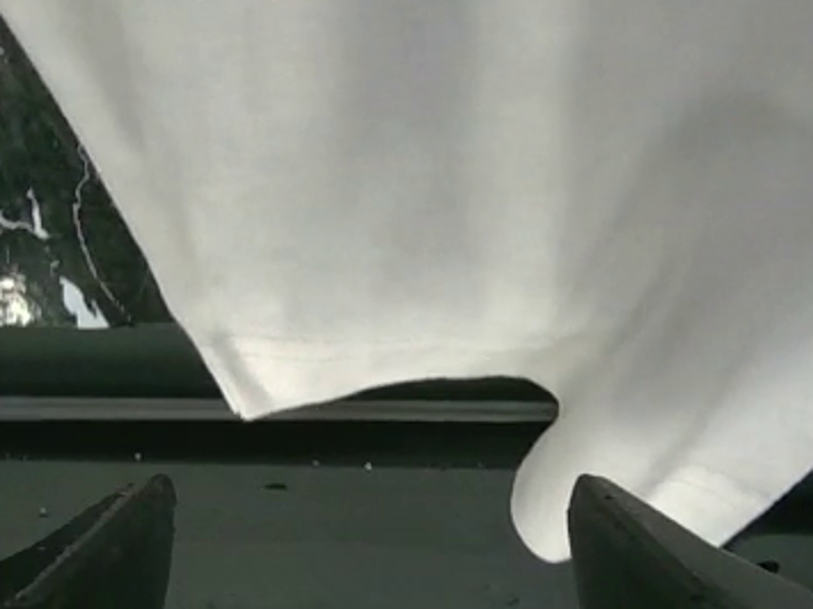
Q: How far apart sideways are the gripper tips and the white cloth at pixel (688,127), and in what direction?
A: 5.2 cm to the right.
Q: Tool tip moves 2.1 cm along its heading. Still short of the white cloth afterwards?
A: Yes.
